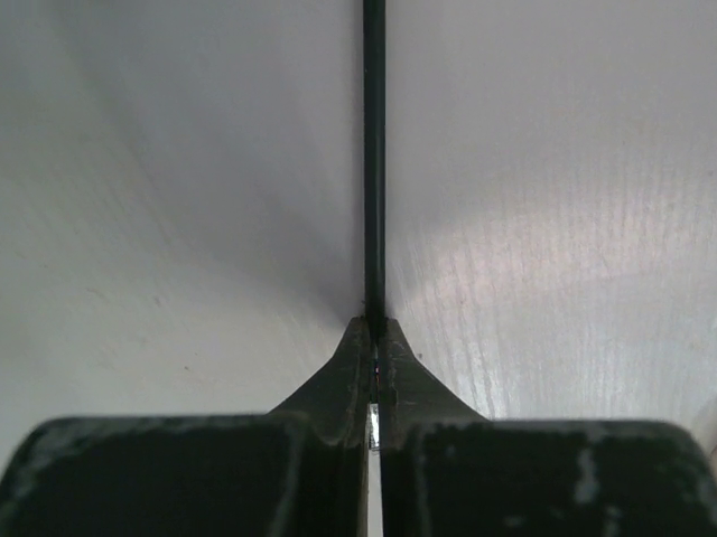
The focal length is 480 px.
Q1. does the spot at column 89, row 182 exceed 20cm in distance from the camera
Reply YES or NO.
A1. NO

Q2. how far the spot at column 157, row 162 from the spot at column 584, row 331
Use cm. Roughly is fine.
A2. The distance separating the spot at column 157, row 162 and the spot at column 584, row 331 is roughly 13cm.

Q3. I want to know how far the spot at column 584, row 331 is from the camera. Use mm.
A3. In camera coordinates, the spot at column 584, row 331 has a depth of 150mm.

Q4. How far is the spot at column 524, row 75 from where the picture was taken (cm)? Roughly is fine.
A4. The distance between the lens and the spot at column 524, row 75 is 11cm.

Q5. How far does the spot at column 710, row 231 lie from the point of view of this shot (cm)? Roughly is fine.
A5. The depth of the spot at column 710, row 231 is 13cm.

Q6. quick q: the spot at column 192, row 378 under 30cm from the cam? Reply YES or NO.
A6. YES

